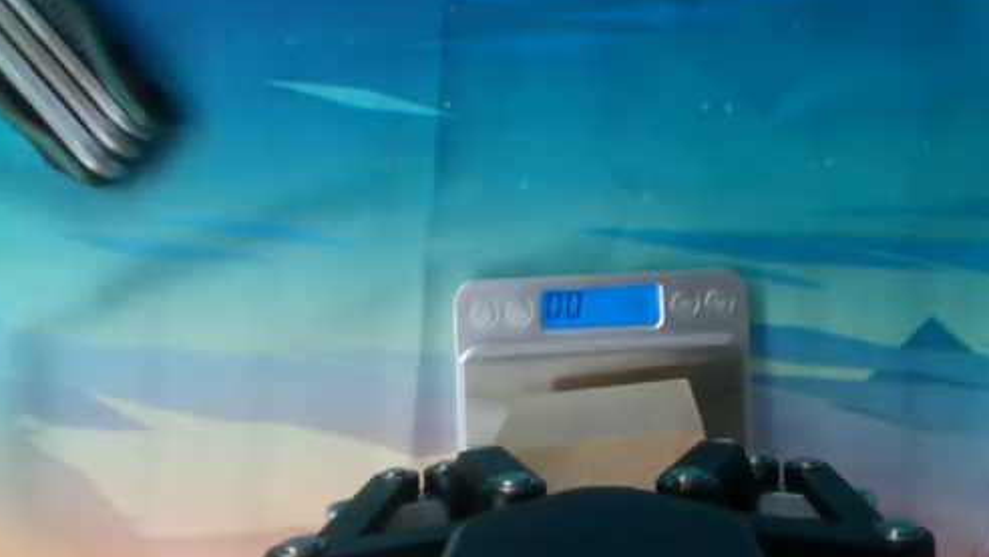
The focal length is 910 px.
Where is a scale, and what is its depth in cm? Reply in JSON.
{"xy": [555, 332], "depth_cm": 32.3}
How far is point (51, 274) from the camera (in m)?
0.33
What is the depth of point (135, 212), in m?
0.33
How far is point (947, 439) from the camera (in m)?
0.34
